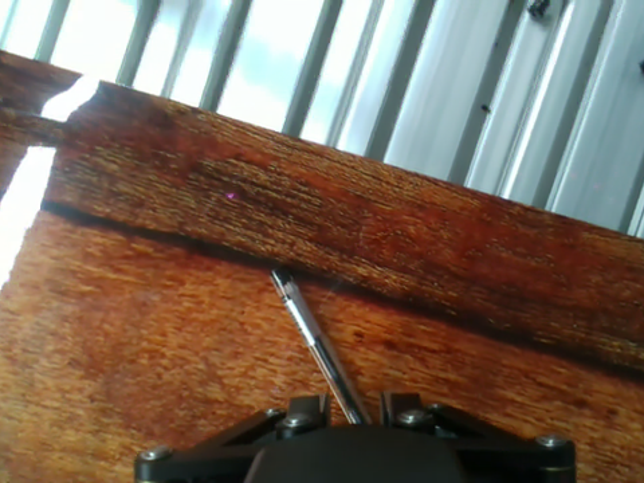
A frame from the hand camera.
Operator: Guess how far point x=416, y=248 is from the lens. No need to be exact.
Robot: 272 mm.
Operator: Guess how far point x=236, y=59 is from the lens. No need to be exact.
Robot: 281 mm.
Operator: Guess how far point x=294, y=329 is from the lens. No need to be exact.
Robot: 277 mm.
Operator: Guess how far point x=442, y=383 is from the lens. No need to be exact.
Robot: 271 mm.
